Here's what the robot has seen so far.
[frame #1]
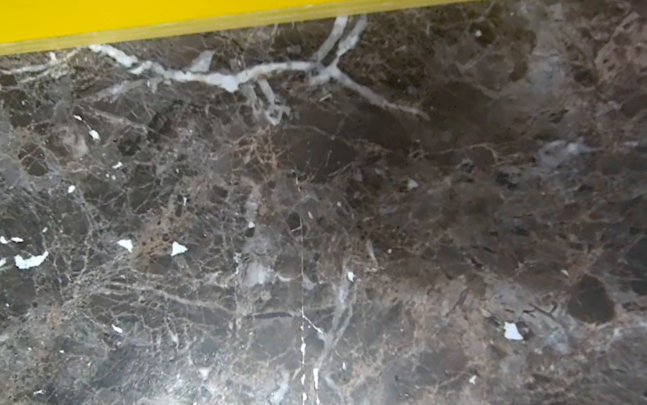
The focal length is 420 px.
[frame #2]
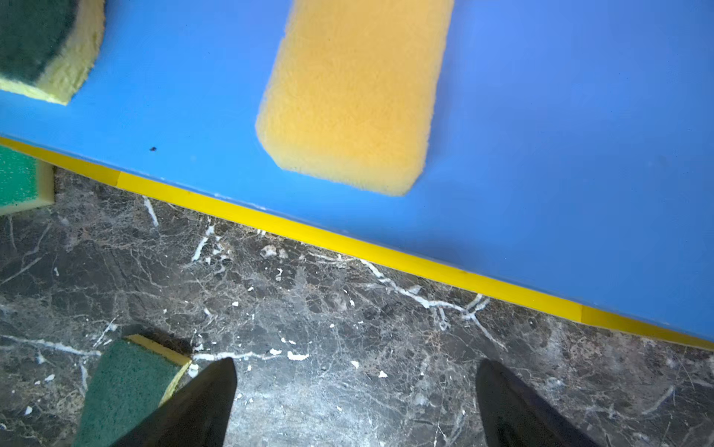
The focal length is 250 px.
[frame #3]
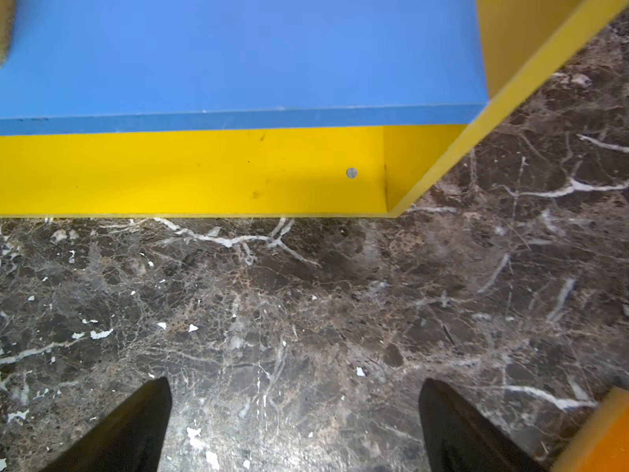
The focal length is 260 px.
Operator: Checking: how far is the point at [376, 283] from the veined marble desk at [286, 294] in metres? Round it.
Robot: 0.08 meters
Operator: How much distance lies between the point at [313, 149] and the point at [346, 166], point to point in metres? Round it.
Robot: 0.03 meters
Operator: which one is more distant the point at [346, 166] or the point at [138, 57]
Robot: the point at [346, 166]
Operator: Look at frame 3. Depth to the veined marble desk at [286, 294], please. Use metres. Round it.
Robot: 0.23 meters
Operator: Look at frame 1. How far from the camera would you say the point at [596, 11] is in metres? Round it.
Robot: 0.18 meters
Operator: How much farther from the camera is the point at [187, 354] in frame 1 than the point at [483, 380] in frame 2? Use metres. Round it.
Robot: 0.11 meters
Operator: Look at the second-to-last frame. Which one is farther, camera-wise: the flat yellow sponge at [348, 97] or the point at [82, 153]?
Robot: the point at [82, 153]
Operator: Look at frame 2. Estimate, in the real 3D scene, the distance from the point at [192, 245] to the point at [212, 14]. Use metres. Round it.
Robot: 0.20 meters
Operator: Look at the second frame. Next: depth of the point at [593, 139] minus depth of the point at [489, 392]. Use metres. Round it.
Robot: 0.04 meters
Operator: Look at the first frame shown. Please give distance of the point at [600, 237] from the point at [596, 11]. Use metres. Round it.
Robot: 0.08 meters
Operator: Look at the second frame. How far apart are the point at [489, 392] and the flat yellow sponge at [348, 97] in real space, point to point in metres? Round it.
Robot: 0.12 meters
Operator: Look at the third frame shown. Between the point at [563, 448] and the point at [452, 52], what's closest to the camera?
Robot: the point at [452, 52]
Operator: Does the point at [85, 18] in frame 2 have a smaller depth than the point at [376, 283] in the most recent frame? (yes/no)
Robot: yes
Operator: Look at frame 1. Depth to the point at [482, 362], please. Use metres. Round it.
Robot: 0.18 meters
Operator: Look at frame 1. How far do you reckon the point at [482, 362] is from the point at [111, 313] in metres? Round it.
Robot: 0.17 meters
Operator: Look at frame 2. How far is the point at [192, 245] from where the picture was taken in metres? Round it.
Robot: 0.27 meters
